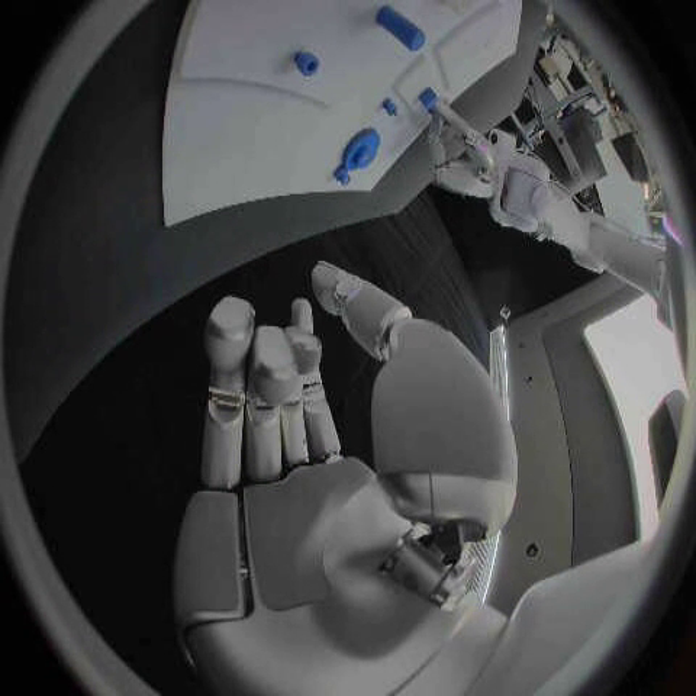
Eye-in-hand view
### How much distance separates the camera from the surface at (295, 166)?
A. 79.3 cm
B. 48.6 cm
C. 18.3 cm
D. 29.8 cm
C

### distance from camera to the surface at (197, 168)?
A. 10.1 cm
B. 5.6 cm
A

### Which sits closer to the camera, the surface at (371, 180) or the surface at (342, 180), in this frame?
A. the surface at (342, 180)
B. the surface at (371, 180)
A

### Give me the range from the camera to the surface at (367, 184).
A. 50.8 cm
B. 16.5 cm
C. 24.0 cm
D. 34.9 cm
D

### From the camera's point of view, is the surface at (250, 209) more than 10 cm away?
A. Yes
B. No
A

### Checking: how far is the surface at (177, 239) from my camera right now?
A. 7.5 cm
B. 14.5 cm
B

### Now find how far the surface at (367, 184) is from the surface at (197, 168).
A. 33.7 cm
B. 12.0 cm
C. 16.9 cm
D. 23.9 cm
A

### Checking: how far is the surface at (295, 166) from the surface at (371, 180)?
A. 12.2 cm
B. 22.2 cm
B

